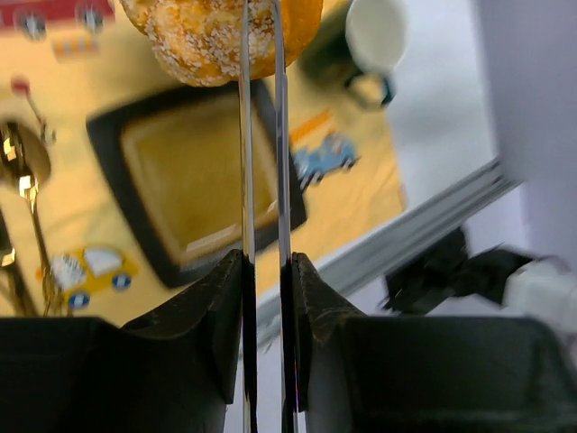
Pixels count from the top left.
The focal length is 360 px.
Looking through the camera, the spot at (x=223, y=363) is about 9.8 centimetres away.
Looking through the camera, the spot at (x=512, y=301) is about 45.1 centimetres away.
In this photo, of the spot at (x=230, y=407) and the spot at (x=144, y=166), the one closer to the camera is the spot at (x=144, y=166).
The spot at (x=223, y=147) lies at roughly 39.6 centimetres from the camera.
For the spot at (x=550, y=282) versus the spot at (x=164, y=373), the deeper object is the spot at (x=550, y=282).
